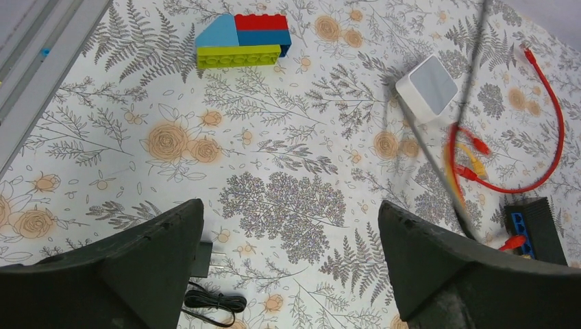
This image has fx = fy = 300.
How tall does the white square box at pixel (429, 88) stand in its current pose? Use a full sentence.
The white square box at pixel (429, 88) rises 4.1 centimeters from the table.

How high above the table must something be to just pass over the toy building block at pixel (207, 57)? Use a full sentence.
Measured up from the table, the highest point of the toy building block at pixel (207, 57) is at 3.2 centimeters.

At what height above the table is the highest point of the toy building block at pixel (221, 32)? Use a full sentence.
The top of the toy building block at pixel (221, 32) is 3.3 centimeters above the table.

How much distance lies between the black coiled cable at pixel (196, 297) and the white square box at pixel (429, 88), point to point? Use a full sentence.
The vector from the black coiled cable at pixel (196, 297) to the white square box at pixel (429, 88) has a length of 38.8 centimeters.

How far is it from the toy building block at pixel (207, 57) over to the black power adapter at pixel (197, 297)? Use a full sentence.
The segment joining the toy building block at pixel (207, 57) and the black power adapter at pixel (197, 297) has a length of 25.5 centimeters.

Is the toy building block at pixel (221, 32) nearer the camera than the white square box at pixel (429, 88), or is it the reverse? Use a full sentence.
In the depth comparison of the toy building block at pixel (221, 32) and the white square box at pixel (429, 88), the closer one is the toy building block.

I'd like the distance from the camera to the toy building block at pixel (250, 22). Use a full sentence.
The photo places the toy building block at pixel (250, 22) at a depth of 34.4 centimeters.

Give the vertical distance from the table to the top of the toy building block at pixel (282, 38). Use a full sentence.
Measured up from the table, the highest point of the toy building block at pixel (282, 38) is at 3.2 centimeters.

